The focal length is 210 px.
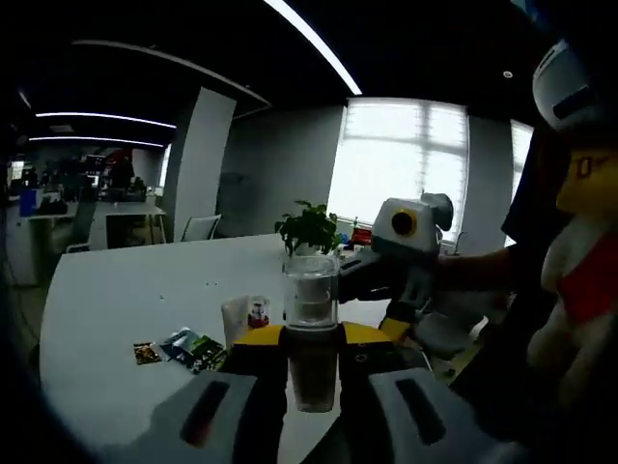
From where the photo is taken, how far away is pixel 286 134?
3050mm

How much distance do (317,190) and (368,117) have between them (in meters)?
1.307

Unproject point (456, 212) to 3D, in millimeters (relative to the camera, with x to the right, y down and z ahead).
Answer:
(1726, -231, 2013)

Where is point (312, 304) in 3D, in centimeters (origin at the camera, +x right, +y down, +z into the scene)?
(0.0, 3.5, 9.4)

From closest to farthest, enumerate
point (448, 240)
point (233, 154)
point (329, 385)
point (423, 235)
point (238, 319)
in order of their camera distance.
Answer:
point (329, 385) → point (423, 235) → point (238, 319) → point (448, 240) → point (233, 154)

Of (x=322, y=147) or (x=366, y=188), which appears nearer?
(x=366, y=188)

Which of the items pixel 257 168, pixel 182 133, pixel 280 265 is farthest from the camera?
pixel 257 168

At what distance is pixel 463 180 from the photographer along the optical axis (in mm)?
1933

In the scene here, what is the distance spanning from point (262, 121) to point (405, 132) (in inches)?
98.25

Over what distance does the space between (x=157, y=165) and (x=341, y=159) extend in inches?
208.78

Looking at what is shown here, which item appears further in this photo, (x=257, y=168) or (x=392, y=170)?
(x=257, y=168)

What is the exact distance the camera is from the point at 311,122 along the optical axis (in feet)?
9.335

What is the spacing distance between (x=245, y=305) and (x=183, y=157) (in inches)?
112.20

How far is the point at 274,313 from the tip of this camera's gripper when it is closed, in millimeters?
532

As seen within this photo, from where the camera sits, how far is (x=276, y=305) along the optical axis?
2.133 ft

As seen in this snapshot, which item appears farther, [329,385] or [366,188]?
[366,188]

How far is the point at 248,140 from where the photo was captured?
3.423m

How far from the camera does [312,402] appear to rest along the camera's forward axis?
4.13 inches

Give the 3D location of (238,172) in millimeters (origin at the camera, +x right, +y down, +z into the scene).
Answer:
(-1412, -1105, 3546)

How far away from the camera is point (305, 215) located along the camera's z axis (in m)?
1.179

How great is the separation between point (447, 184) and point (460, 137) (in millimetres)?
672

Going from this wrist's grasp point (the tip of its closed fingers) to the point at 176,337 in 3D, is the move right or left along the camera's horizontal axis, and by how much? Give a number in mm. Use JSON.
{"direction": "left", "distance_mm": 331}

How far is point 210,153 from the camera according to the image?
2.673 meters

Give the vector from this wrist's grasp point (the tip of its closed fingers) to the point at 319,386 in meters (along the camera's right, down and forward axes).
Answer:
(0.006, 0.048, -0.022)

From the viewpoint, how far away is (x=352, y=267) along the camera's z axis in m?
0.210

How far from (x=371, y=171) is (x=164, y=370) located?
2.714 metres

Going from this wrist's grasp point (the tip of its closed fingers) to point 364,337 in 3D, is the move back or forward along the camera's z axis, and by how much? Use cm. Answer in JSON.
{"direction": "back", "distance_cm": 3.7}
